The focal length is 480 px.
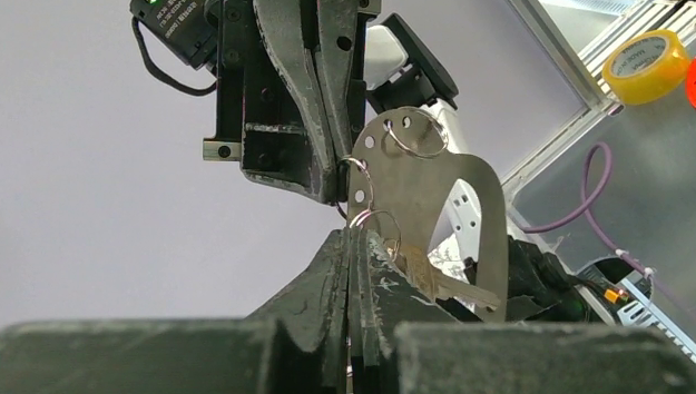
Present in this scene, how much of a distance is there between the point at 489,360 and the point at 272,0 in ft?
0.657

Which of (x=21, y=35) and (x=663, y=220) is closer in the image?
(x=663, y=220)

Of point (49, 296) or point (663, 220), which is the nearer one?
point (663, 220)

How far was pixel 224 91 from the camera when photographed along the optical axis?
22.9 centimetres

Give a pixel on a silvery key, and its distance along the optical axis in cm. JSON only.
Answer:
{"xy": [452, 289], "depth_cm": 15.4}

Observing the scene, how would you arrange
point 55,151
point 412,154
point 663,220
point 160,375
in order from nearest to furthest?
point 160,375
point 412,154
point 663,220
point 55,151

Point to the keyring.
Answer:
[365,198]

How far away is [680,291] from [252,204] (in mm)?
585

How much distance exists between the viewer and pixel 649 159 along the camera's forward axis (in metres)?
0.597

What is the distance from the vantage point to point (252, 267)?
83.2 centimetres

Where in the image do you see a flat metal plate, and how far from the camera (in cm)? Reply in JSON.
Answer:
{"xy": [402, 180], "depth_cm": 16.1}

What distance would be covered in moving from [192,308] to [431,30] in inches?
24.17

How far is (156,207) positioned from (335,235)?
699 millimetres

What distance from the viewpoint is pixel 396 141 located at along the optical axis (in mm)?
162

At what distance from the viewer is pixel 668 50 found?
0.631 meters

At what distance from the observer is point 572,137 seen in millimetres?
735

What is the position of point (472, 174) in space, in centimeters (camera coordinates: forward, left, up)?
(17.5, -4.6, 0.9)

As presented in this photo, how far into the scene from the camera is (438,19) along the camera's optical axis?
2.217ft

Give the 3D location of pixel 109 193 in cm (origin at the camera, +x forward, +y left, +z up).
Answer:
(74.6, 36.6, 0.7)

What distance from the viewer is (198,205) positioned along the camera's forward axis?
2.530 ft
